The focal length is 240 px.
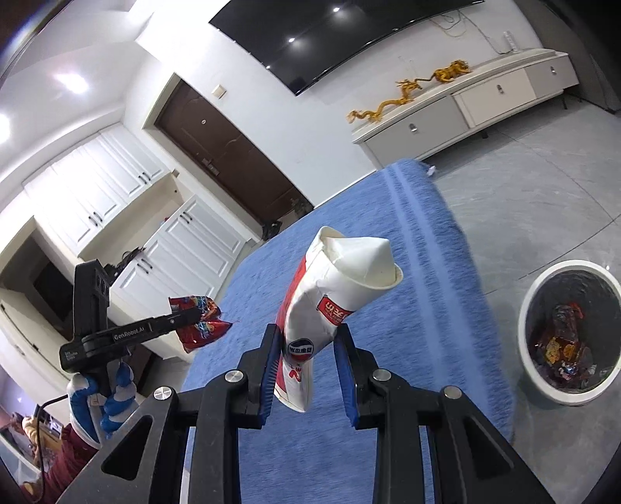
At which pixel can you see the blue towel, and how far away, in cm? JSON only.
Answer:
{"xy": [427, 240], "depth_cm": 26.2}

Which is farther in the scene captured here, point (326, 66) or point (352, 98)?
point (352, 98)

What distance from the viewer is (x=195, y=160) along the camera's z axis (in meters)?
2.349

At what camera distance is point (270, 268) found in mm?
553

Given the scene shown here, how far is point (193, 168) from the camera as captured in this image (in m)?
2.302

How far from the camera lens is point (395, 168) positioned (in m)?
0.434

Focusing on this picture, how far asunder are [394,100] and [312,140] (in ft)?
2.048

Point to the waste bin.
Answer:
(536, 306)

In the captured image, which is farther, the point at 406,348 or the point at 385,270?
the point at 406,348

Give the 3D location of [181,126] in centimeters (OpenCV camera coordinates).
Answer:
(-142.4, -161.2, 205.1)

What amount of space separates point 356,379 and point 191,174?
2.763m

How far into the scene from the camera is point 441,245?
0.241 m

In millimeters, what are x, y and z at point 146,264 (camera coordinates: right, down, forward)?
(-1394, -52, 1733)

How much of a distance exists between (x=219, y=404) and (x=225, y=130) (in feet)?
8.532

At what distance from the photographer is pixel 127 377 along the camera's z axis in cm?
20.0

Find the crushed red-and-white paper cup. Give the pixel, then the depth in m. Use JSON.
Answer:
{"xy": [334, 306], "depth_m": 0.097}

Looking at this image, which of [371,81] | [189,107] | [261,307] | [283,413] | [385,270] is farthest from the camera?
[189,107]

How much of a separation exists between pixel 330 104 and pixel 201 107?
152.7cm

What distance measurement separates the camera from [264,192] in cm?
251.6

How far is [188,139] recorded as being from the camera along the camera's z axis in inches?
85.14
